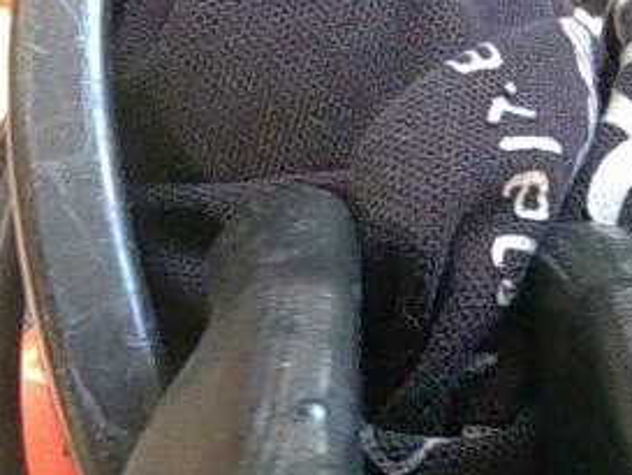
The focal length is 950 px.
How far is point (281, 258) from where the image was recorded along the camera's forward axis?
0.084 m

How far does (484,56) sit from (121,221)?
1.71 inches

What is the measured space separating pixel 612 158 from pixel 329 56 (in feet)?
0.115

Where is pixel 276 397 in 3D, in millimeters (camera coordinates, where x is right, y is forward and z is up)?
(-3, 65, -11)

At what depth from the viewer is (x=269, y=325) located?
2.91 inches

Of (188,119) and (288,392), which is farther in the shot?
(188,119)

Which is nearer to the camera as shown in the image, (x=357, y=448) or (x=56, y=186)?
(x=357, y=448)

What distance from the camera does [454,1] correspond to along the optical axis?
0.116 m

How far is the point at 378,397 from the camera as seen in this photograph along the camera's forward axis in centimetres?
9.2

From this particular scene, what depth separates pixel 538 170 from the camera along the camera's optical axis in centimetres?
9.5

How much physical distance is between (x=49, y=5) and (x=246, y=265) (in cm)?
4.6

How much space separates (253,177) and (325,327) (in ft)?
0.148

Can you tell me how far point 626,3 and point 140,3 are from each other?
2.71 inches

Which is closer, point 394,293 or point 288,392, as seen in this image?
point 288,392

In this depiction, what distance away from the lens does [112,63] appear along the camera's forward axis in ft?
0.362

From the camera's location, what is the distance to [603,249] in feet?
0.279

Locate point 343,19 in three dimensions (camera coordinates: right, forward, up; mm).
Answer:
(3, 113, 27)

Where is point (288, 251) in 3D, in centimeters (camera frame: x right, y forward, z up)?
(-0.2, 8.5, -0.1)

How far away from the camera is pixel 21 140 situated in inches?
4.12

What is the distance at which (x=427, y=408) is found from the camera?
9.0 centimetres
